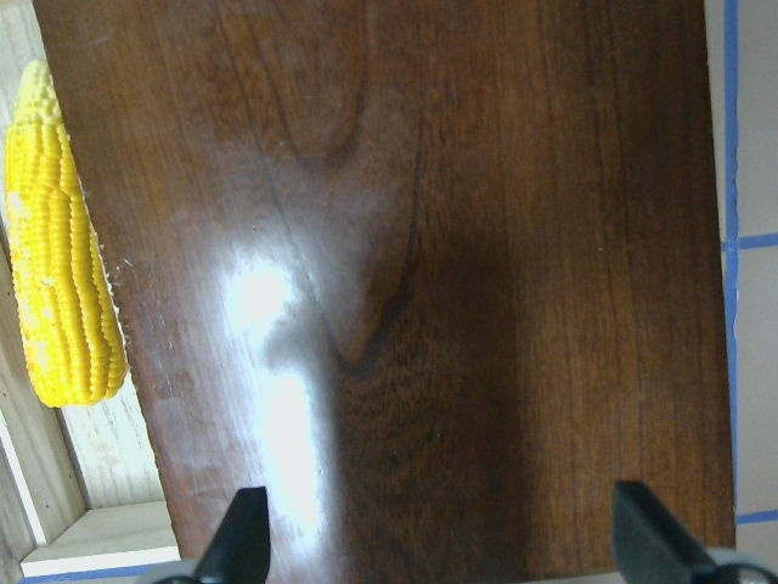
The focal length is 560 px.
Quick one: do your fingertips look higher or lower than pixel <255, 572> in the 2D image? higher
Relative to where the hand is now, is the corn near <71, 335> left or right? left
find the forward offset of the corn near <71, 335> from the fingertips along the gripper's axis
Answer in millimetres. 137 mm
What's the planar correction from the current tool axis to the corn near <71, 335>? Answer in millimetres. left by 182 mm and up by 20 mm
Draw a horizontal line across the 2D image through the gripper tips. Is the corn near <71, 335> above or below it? above
